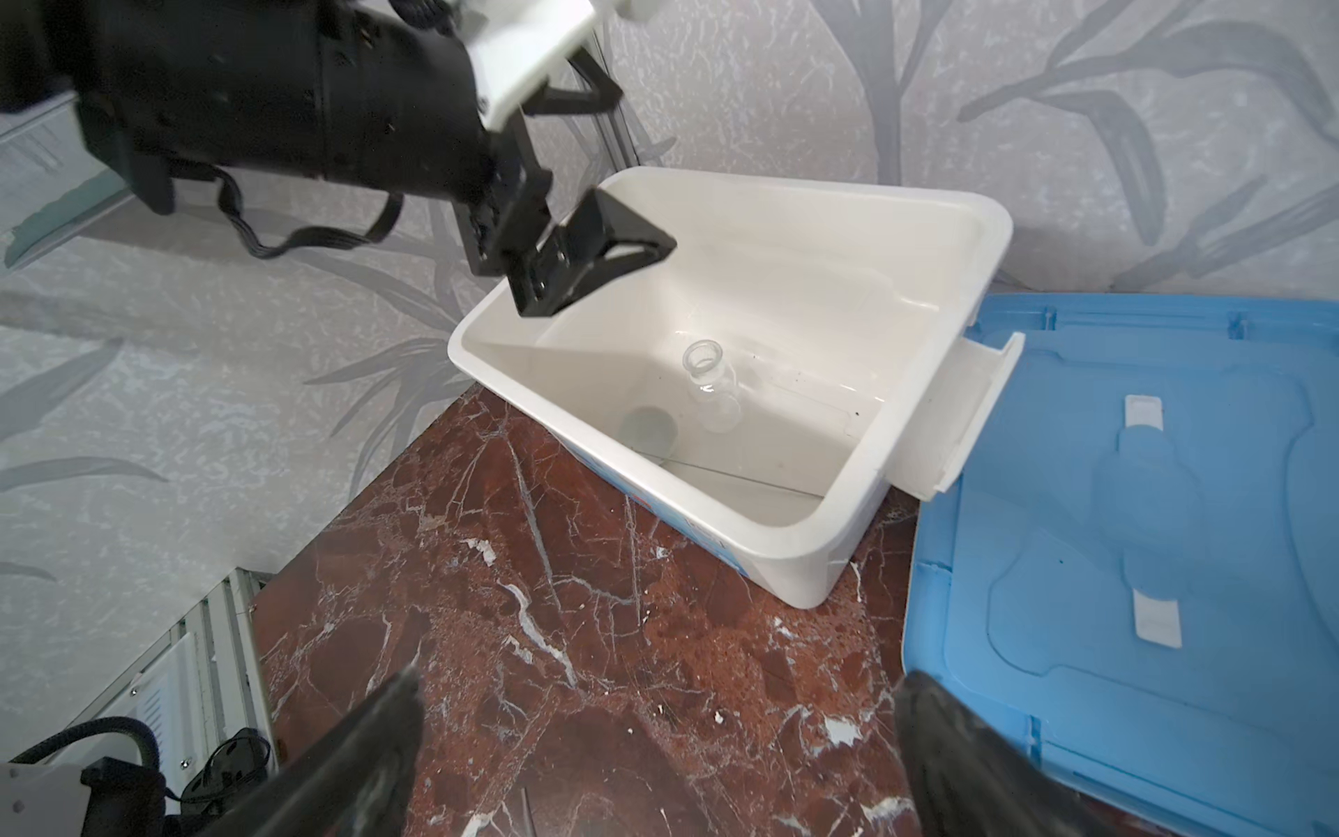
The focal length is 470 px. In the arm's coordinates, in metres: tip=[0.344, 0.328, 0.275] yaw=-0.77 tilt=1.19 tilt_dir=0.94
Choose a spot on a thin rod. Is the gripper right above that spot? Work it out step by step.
Thin rod: pixel (730, 476)
Where the gripper would land: (796, 789)
Offset right in the image ~ -0.014 m
Offset up in the image ~ 0.212 m
Image right, in the arm's axes = (cos(yaw), sin(yaw)) = (cos(-0.77), sin(-0.77)) = (0.718, -0.696)
Image up, in the arm's axes = (-sin(yaw), cos(yaw)) = (0.696, 0.718)
Move = offset right * image right + offset up * image up = -0.014 * (0.718, -0.696) + 0.212 * (0.696, 0.718) = (0.137, 0.162) m
Target = tip + move = (0.344, 0.328) + (0.137, 0.162) = (0.481, 0.490) m
Length of the move = sqrt(0.137**2 + 0.162**2) = 0.212 m
Lined up (within 0.02 m)? 0.212 >= 0.02, so no
